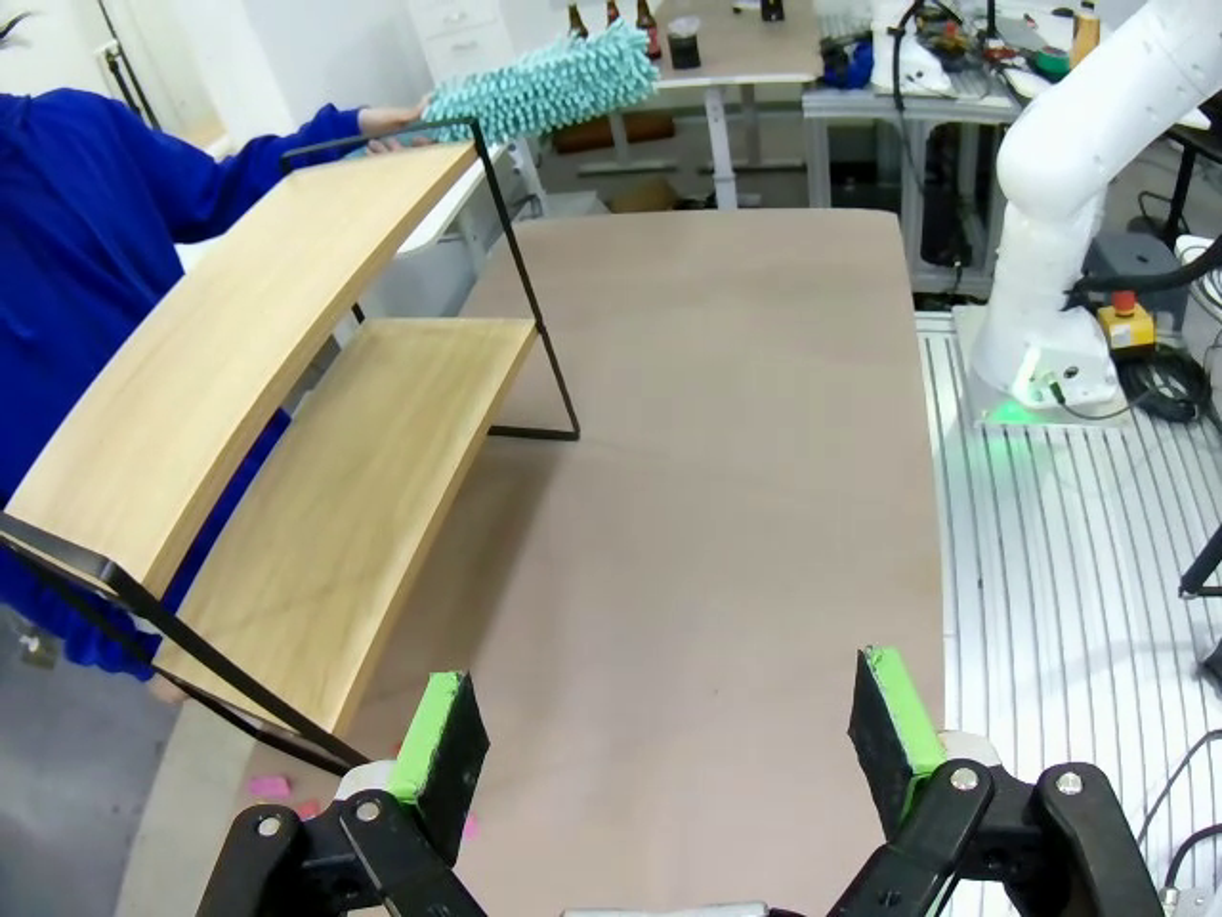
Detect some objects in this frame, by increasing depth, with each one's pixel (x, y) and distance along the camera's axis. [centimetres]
pink paper piece: [272, 788]; 53.3 cm
dark plastic cup: [684, 50]; 168.6 cm
white drawer cabinet: [453, 54]; 174.9 cm

